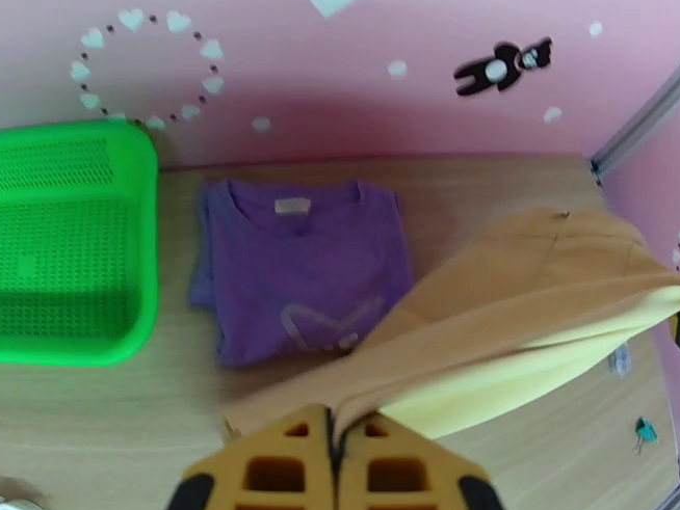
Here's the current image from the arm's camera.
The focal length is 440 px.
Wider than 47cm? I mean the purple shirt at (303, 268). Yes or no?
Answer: no
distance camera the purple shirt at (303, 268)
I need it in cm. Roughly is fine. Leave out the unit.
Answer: 48
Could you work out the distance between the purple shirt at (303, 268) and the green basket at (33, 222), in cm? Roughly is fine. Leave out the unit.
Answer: 35
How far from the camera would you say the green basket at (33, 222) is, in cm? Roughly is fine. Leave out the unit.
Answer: 45
